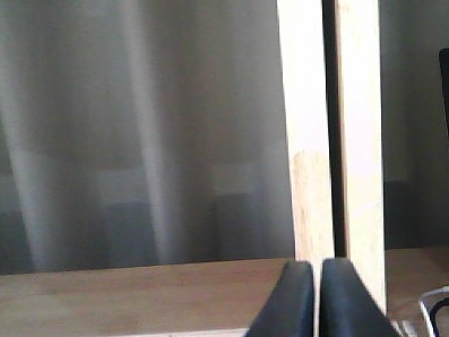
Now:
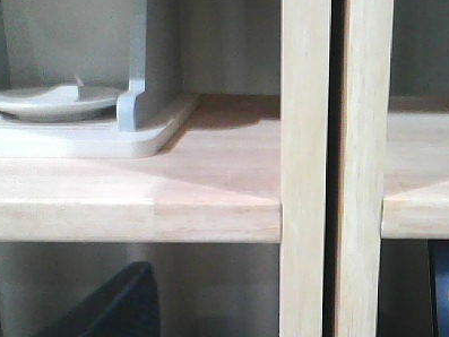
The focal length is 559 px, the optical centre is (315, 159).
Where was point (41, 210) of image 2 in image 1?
out of view
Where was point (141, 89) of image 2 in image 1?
out of view
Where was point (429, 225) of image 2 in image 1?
out of view
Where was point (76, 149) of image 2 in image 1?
out of view
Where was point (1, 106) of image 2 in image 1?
out of view
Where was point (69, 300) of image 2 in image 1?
[85, 176]
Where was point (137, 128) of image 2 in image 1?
out of view
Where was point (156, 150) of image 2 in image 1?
out of view
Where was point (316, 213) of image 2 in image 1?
out of view
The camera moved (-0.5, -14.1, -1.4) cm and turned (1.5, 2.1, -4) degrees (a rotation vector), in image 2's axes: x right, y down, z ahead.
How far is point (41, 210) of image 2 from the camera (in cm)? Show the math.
Same point in image 1: out of view, so can't triangulate
Estimated depth ≈ 23.3 cm
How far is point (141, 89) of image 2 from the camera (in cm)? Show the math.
Same point in image 1: out of view, so can't triangulate
Estimated depth ≈ 33.8 cm
